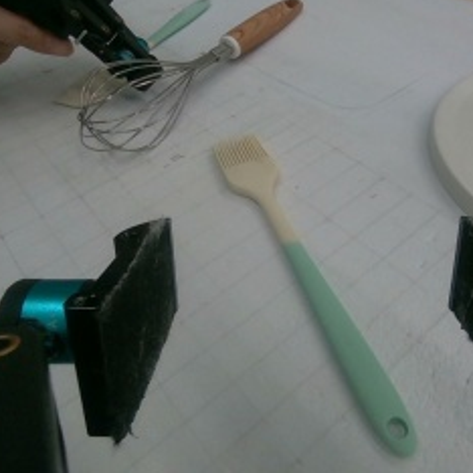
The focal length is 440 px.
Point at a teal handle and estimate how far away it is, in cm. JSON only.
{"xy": [374, 391], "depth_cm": 17.0}
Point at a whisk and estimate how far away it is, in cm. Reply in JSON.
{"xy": [128, 124], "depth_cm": 31.8}
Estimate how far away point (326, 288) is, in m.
0.206
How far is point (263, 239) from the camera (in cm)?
23.5
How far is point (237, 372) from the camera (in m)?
0.186
